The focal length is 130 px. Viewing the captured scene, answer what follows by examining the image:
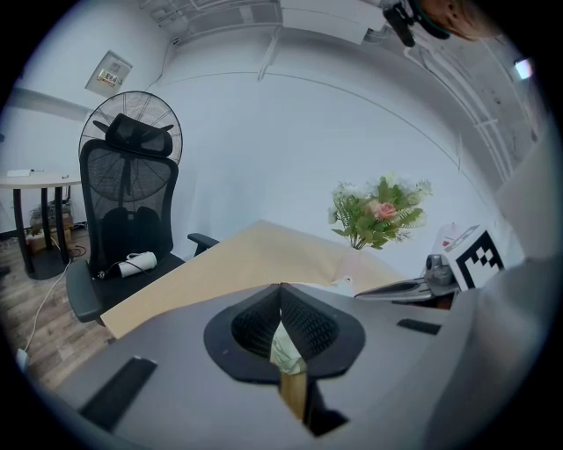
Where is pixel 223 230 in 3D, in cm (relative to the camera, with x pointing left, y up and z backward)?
(49.7, -7.6, -109.8)

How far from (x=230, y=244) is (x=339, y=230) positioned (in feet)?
1.154

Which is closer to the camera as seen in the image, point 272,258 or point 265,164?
point 272,258

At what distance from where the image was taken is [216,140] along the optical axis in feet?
3.272

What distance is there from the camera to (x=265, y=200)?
1035 mm

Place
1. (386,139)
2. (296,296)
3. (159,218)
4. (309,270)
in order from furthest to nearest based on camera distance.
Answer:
(386,139) → (159,218) → (309,270) → (296,296)

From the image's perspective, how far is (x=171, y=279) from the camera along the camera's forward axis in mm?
191

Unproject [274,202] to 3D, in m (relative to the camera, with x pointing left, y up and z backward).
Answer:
(0.042, 0.153, -1.031)

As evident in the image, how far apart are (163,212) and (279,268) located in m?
0.709

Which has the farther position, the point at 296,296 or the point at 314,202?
the point at 314,202

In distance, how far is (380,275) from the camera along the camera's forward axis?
20.81 inches

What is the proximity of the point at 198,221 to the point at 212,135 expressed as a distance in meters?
0.789

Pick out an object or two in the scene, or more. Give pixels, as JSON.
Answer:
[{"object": "pack", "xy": [286, 352]}, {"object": "fan", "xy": [99, 127]}]

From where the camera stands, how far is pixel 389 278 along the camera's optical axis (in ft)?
1.690

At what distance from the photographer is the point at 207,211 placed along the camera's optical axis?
108.5 cm

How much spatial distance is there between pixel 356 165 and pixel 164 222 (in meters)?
1.389

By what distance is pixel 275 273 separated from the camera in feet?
1.116

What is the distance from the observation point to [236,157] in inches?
39.63
